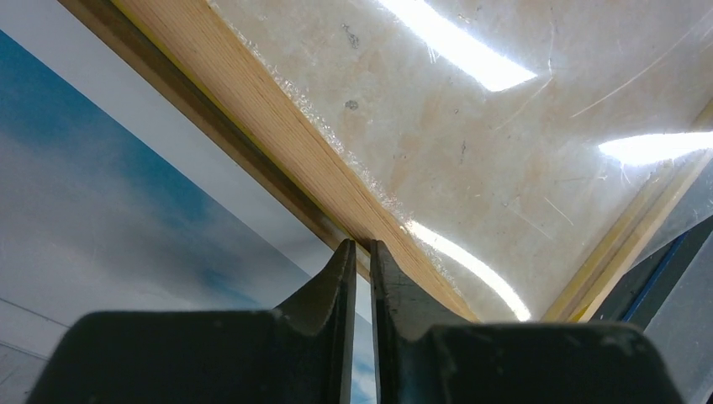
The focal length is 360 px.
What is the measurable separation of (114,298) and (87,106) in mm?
63

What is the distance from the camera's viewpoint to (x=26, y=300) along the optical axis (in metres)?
0.110

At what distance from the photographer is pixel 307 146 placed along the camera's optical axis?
0.429 feet

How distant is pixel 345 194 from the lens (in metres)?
0.143

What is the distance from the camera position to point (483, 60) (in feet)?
0.580

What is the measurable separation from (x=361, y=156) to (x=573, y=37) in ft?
0.486

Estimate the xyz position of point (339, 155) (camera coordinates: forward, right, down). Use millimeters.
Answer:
(152, -10, -20)

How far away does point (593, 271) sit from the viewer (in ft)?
0.974

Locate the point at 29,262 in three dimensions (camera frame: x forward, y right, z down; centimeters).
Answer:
(10.7, -9.9, 1.8)

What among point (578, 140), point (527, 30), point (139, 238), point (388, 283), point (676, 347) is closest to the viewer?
point (388, 283)

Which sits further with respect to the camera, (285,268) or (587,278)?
(587,278)

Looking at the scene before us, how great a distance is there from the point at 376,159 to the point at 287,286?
0.067m

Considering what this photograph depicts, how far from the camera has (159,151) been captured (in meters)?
0.113

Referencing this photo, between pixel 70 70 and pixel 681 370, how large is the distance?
0.707 meters

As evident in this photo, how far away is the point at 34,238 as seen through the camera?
0.347 feet

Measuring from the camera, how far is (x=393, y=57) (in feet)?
0.500

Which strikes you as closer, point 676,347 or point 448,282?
point 448,282
